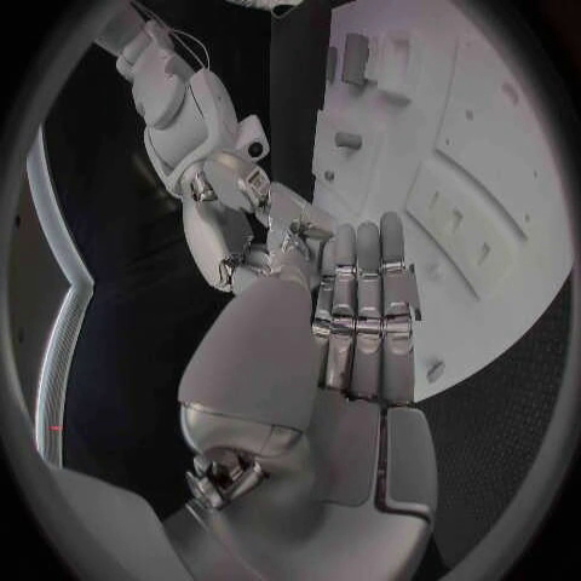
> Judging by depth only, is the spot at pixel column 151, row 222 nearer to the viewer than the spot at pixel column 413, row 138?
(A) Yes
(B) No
B
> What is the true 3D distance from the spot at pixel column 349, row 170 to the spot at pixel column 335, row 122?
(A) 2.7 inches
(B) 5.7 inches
A
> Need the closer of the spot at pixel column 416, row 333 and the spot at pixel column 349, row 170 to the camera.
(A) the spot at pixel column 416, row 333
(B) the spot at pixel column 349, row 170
A
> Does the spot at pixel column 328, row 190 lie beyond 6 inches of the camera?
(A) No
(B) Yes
B
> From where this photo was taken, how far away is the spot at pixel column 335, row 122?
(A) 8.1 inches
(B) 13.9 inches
A
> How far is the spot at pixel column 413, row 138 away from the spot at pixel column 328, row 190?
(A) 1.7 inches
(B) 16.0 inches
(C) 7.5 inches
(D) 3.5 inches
C
